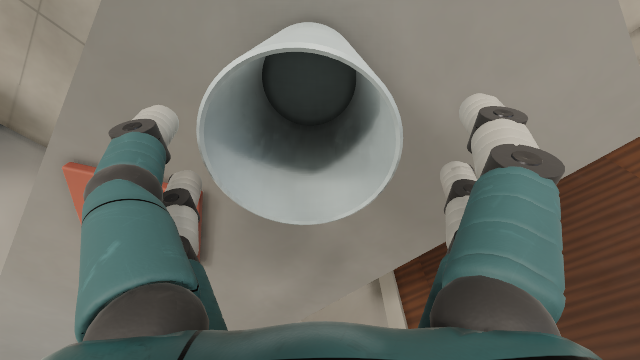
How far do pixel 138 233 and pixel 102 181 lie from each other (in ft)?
0.093

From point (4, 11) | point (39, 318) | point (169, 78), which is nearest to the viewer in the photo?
point (169, 78)

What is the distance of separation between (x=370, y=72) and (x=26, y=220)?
1.423 feet

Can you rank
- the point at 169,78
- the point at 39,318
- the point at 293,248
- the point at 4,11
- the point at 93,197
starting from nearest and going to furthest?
the point at 93,197
the point at 169,78
the point at 293,248
the point at 39,318
the point at 4,11

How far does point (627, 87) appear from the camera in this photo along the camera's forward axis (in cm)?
21.8

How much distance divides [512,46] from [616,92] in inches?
4.27

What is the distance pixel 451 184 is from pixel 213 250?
30.9 cm

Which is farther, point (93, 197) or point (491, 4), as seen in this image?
point (491, 4)

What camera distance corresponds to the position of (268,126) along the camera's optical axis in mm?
196

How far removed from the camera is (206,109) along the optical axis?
0.105 m

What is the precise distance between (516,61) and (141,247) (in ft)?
0.875

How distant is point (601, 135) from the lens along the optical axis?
0.799 ft

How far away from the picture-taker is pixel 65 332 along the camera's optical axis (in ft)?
1.581

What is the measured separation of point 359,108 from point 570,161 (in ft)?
0.770

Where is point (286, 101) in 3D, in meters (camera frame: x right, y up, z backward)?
(-0.028, 0.065, -0.216)

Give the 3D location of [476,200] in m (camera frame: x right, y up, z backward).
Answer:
(0.039, -0.005, -0.065)

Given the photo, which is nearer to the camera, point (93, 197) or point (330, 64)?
point (93, 197)

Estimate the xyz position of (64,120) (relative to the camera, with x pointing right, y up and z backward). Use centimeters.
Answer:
(-23.0, 5.4, -23.5)

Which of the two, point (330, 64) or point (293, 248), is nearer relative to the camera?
point (330, 64)

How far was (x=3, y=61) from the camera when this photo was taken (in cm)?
98.9

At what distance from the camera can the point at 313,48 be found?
0.298 feet

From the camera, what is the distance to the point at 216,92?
0.337ft

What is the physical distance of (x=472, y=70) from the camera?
0.210 metres
